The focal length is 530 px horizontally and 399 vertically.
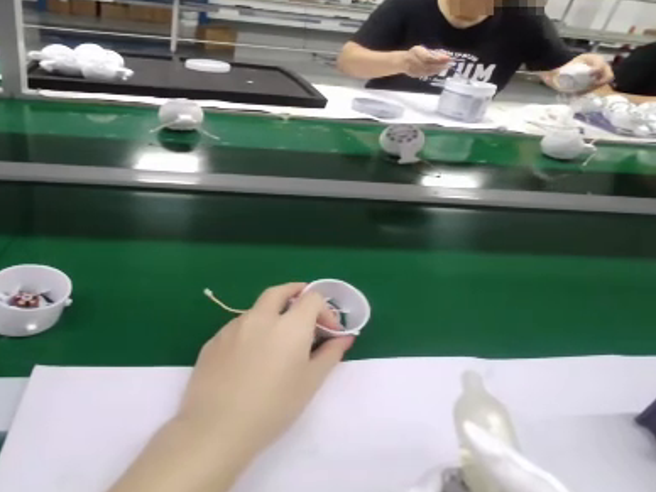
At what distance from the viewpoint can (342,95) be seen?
39.18 inches

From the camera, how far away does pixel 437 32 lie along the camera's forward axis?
115.4 cm

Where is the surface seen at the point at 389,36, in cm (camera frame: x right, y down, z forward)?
(14.7, -64.1, 114.9)

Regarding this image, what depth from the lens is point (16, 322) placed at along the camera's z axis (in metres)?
0.35

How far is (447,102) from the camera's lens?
3.350ft

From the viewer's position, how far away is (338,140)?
0.83 meters

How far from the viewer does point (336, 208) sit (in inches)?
48.82

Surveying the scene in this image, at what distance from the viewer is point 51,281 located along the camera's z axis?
382 mm

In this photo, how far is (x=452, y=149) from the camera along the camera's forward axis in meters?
1.06

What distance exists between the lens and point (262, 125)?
2.724 feet

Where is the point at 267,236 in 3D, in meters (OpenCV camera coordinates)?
(-0.136, -0.031, 1.198)

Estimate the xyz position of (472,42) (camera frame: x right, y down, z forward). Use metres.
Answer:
(0.339, -0.624, 1.163)
